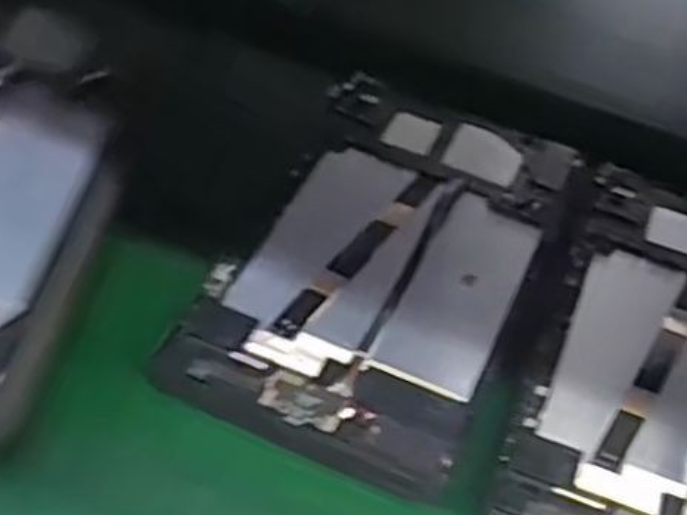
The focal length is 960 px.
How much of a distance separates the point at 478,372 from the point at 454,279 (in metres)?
0.059

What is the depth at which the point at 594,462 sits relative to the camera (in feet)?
1.452

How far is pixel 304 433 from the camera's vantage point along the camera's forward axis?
1.454 ft

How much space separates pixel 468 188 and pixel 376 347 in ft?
0.409

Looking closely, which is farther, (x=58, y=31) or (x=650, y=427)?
(x=58, y=31)

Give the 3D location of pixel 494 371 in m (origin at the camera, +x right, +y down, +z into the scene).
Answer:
(0.075, 0.057, 0.471)

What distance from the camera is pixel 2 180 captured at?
18.60 inches

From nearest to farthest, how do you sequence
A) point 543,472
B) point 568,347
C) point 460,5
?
point 543,472 < point 568,347 < point 460,5

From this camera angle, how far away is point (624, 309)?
19.81 inches

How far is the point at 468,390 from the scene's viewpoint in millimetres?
462

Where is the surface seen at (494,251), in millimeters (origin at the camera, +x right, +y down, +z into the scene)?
(83, -2, 521)

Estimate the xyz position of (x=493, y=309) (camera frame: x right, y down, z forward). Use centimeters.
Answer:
(7.8, 2.8, 49.7)

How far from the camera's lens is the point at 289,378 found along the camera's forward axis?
45.9cm

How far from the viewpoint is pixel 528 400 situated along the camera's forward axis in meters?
0.462

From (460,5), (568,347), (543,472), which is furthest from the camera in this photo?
(460,5)

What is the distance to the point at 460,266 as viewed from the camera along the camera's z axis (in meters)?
0.512

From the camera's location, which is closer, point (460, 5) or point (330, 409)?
point (330, 409)

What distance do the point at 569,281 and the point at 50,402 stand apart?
27.1 cm

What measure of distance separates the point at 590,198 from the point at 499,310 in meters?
0.104

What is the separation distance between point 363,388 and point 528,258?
12.7cm

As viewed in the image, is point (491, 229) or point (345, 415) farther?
point (491, 229)

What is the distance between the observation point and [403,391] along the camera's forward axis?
458 mm

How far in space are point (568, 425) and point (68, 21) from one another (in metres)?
0.335
